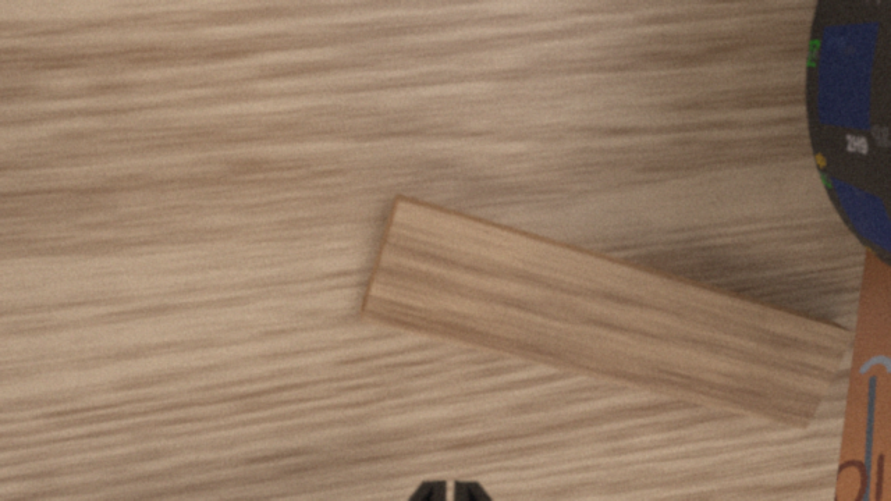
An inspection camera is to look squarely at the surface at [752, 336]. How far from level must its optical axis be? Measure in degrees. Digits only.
90
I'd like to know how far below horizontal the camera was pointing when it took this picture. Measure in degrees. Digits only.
71
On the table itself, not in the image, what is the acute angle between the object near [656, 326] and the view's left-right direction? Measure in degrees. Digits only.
19
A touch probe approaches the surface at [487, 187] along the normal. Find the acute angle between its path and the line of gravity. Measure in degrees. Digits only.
0
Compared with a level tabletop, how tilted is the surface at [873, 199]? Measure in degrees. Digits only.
83
